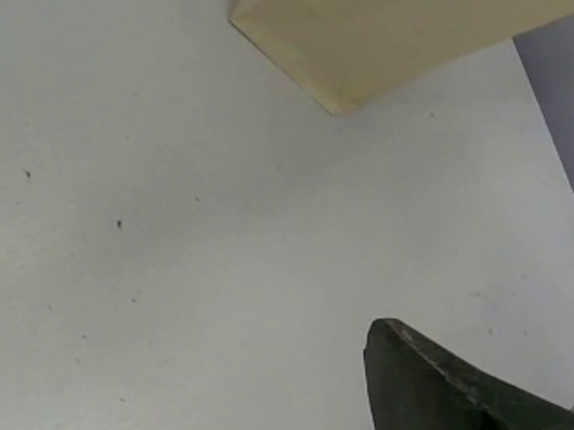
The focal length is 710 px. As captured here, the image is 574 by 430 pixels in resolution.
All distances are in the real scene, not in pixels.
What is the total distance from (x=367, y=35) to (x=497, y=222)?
0.261 meters

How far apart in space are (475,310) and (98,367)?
1.183 ft

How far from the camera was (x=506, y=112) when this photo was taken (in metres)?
0.744

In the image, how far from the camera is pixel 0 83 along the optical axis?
384 mm

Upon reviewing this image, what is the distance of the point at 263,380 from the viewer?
0.454m

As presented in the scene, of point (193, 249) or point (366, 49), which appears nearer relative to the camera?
point (193, 249)

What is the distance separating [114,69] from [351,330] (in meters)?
0.246

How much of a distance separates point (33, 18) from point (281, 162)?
7.74 inches

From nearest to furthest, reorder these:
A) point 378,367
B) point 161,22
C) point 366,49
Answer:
1. point 378,367
2. point 161,22
3. point 366,49

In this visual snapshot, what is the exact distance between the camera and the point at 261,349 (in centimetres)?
45.9

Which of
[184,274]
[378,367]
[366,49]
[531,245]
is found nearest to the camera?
[378,367]

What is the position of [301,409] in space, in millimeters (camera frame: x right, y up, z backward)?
(9, -129, -467)

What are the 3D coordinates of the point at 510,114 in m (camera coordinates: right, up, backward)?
(0.221, 0.100, -0.746)

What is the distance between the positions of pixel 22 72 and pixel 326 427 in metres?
0.299

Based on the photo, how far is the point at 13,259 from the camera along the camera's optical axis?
362 millimetres

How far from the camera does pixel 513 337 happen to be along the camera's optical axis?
651 mm

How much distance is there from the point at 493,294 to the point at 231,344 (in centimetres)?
29.7

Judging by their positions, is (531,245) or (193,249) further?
(531,245)

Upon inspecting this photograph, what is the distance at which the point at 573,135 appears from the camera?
833mm

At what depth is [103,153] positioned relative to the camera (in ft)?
1.368

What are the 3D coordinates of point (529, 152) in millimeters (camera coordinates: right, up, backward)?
(243, 63, -754)

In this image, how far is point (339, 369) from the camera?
500mm
